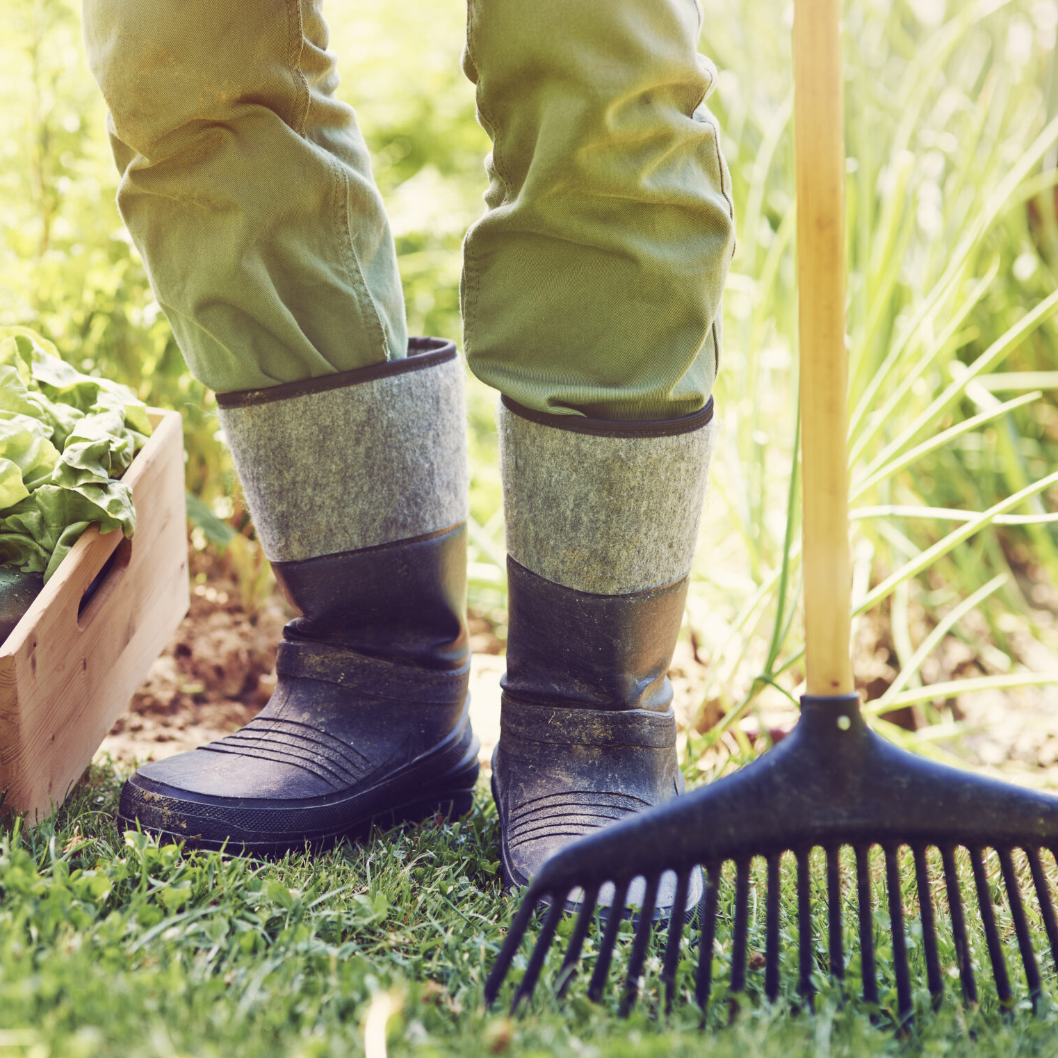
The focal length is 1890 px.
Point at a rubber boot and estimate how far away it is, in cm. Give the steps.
Position in the image: (352, 623)
Endpoints: (295, 847), (416, 338)
Span in pixels = √((416 − 295)² + (847 − 338)²) = 523 px
Real span ≈ 35.7 cm
Depth = focal length × real span ÷ span in pixels = 1890 × 35.7 ÷ 523 = 129.0 cm
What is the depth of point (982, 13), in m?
1.773
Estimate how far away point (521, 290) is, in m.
1.174
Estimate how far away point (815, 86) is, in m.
1.055
